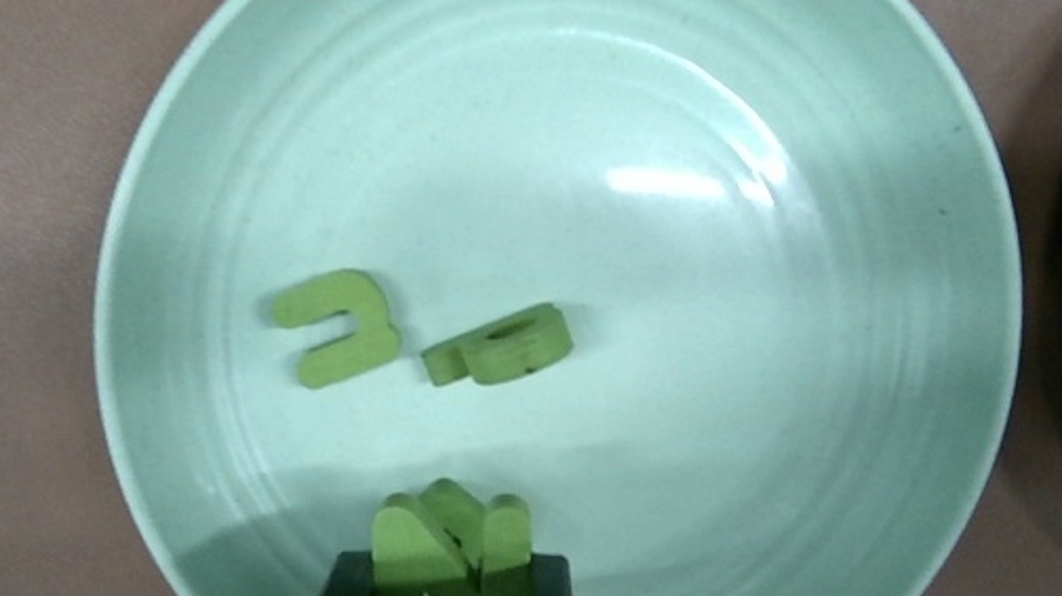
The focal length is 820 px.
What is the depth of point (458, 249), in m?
0.187
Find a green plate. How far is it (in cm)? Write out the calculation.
Location: (591, 85)
Opposite edges: (109, 216), (1019, 309)
Span in the image = sqrt((1019 - 109)**2 + (309 - 216)**2) = 915 px
True span ~ 19.4 cm
Depth = focal length * true span / span in the image = 820 * 19.4 / 915 = 17.4 cm
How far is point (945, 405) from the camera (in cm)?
19.1
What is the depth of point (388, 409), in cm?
19.0
